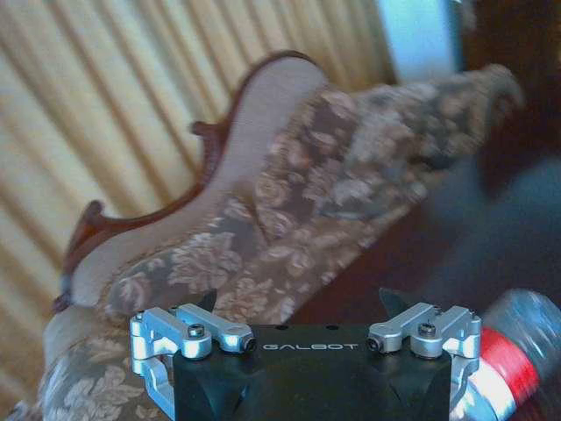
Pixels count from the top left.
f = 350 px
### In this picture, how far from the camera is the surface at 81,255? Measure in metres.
Depth: 1.39 m.

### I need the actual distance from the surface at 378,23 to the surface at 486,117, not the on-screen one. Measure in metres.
The distance is about 1.93 m.

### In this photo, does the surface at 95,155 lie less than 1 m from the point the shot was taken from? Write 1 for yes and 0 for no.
0

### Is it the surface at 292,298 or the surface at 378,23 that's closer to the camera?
The surface at 292,298, it seems.

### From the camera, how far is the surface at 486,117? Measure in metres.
The depth is 1.26 m.

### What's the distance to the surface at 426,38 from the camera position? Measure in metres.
Maybe 2.13 m.

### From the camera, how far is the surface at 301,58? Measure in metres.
Estimated at 1.81 m.

